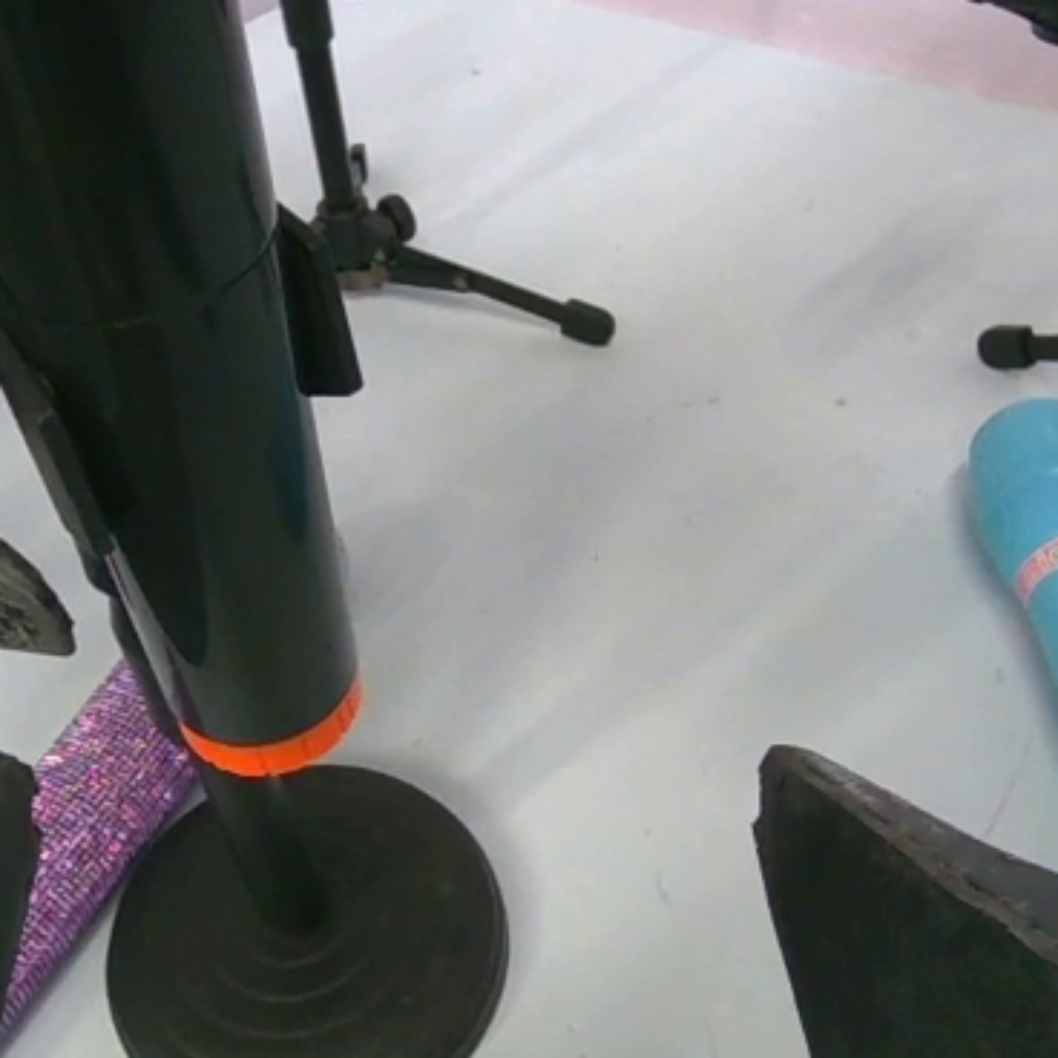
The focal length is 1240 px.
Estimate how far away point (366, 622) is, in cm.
42.7
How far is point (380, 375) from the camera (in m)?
0.521
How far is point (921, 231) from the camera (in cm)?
53.9
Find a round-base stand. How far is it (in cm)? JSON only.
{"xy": [300, 1033], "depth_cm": 31.5}
